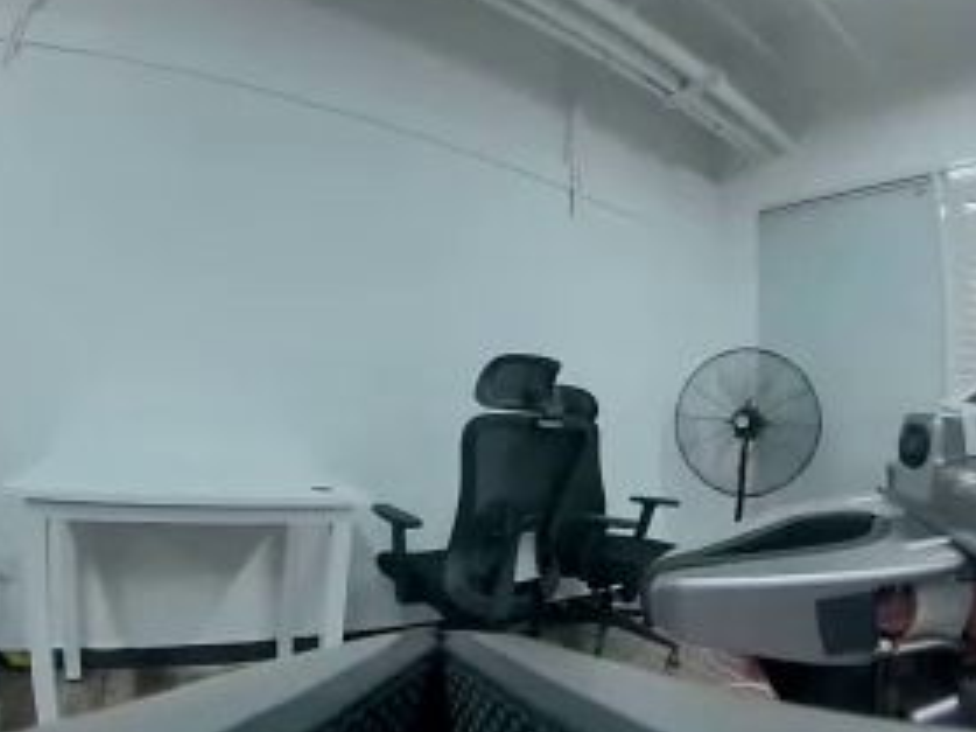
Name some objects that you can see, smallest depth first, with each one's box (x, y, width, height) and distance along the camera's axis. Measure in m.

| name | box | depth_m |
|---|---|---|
| white table | [10, 459, 354, 266] | 0.989 |
| black office chair | [374, 354, 214, 276] | 1.510 |
| black office chair | [553, 385, 126, 270] | 1.924 |
| black pedestal fan | [675, 347, 147, 175] | 2.322 |

